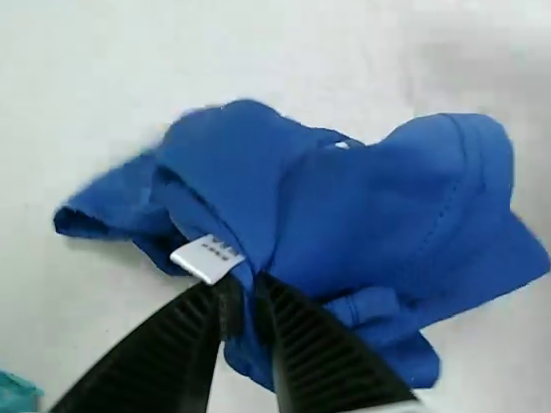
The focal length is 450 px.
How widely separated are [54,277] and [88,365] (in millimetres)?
66

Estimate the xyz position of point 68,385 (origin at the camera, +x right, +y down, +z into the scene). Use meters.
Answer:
(-0.149, 0.129, 0.322)

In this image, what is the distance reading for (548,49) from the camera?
0.849 ft

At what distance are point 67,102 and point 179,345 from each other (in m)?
0.270

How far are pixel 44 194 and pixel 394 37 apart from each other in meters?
0.254

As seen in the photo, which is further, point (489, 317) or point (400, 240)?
point (489, 317)

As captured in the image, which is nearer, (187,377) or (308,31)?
(187,377)

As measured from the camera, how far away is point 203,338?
0.102 meters

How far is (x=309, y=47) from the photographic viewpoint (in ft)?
0.933

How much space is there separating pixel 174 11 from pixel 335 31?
10.8 cm

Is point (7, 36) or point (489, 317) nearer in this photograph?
point (489, 317)

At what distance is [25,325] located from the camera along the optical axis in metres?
0.320

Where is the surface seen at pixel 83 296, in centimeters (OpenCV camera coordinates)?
(-13.2, 6.2, 31.1)

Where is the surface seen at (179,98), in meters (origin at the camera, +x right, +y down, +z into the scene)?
(-0.063, -0.071, 0.300)

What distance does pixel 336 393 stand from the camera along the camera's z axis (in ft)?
0.276

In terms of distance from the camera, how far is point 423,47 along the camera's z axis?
27.1 centimetres

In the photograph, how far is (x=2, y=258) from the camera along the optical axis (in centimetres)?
32.3

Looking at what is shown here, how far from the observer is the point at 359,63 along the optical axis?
278mm

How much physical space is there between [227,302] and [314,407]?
0.043m

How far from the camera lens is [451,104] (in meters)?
0.269

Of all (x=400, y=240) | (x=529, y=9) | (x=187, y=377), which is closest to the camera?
(x=187, y=377)

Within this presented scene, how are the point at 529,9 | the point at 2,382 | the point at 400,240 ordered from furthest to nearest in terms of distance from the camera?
the point at 2,382 > the point at 529,9 > the point at 400,240

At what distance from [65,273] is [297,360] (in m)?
0.266
